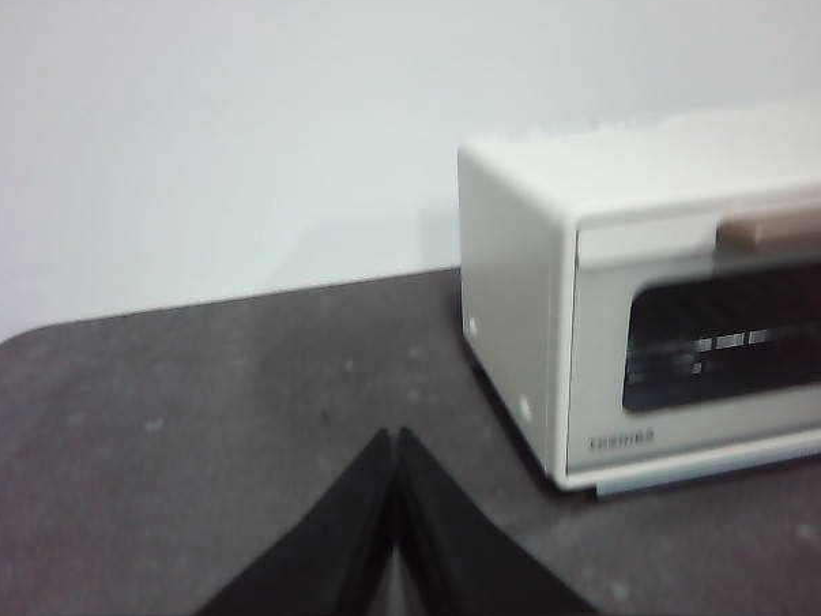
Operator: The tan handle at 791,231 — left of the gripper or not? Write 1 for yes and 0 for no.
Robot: 0
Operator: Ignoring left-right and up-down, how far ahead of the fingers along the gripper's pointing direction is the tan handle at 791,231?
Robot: 18.3 cm or so.
